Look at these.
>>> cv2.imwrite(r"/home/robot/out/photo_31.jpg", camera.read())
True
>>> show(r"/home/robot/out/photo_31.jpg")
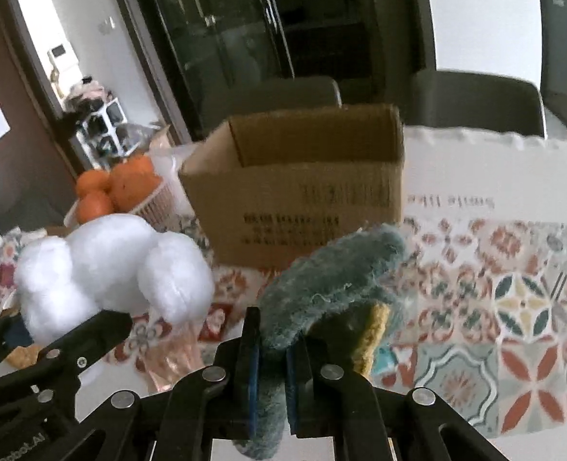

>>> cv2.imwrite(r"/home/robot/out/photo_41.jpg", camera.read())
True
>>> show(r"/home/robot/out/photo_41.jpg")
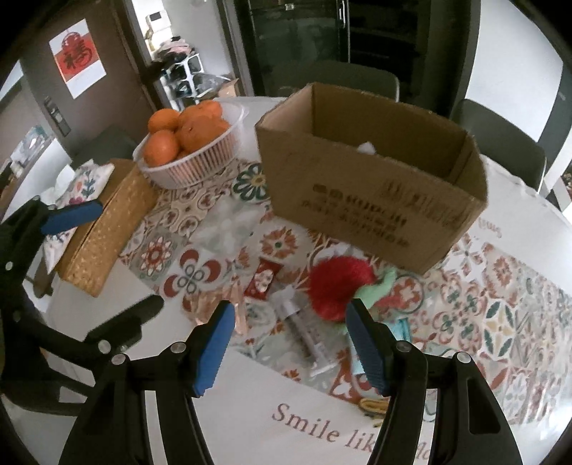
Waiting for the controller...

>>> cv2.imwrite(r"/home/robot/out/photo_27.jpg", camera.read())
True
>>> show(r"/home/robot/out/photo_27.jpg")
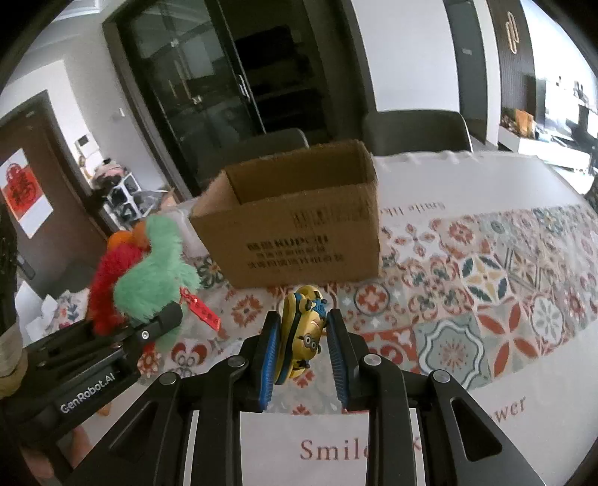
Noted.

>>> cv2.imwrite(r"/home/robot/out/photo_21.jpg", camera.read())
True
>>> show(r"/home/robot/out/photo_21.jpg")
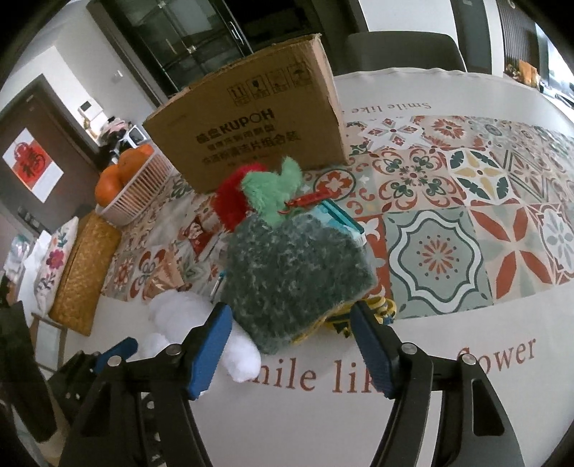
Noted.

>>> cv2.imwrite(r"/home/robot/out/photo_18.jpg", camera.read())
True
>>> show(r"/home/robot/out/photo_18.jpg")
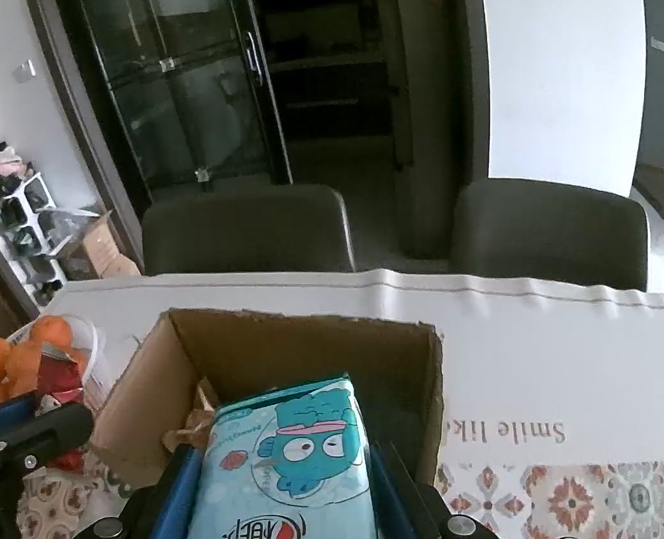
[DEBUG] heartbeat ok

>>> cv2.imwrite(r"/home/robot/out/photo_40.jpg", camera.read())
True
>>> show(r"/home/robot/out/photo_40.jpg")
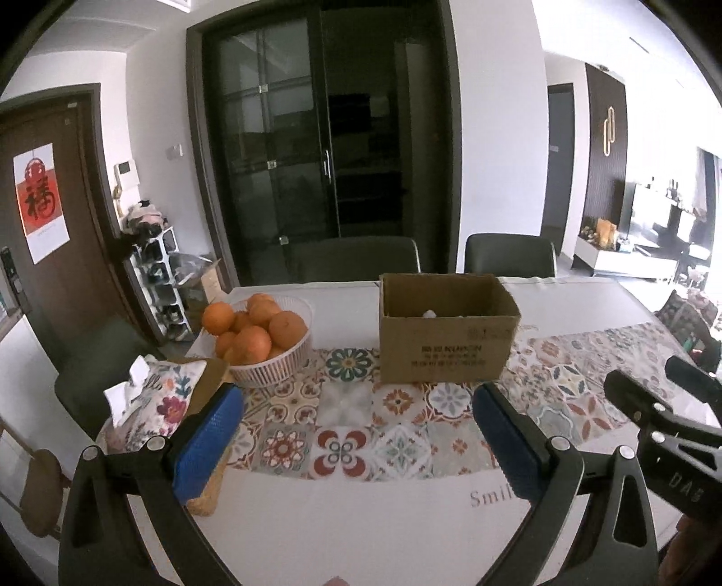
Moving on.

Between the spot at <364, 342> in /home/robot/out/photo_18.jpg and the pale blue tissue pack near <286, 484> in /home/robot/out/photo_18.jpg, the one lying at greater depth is the spot at <364, 342> in /home/robot/out/photo_18.jpg.
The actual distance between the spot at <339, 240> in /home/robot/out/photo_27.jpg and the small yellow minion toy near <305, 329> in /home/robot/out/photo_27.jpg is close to 17.8 centimeters.
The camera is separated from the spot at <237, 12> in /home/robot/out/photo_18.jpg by 113.5 centimeters.
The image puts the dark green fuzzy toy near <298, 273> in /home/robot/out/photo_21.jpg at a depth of 12.8 centimeters.
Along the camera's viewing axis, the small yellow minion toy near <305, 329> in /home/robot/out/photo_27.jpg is 10.1 centimeters out.
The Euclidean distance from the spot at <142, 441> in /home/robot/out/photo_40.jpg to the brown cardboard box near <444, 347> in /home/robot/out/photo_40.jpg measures 46.9 centimeters.
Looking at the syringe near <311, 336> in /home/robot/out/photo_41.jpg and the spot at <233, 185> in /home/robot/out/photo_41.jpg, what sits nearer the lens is the syringe near <311, 336> in /home/robot/out/photo_41.jpg.
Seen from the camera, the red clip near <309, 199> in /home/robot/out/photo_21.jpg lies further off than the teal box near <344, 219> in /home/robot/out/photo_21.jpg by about 5.6 centimeters.
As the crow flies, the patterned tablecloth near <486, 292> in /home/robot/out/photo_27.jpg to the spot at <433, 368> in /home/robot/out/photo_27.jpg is 14.0 centimeters.
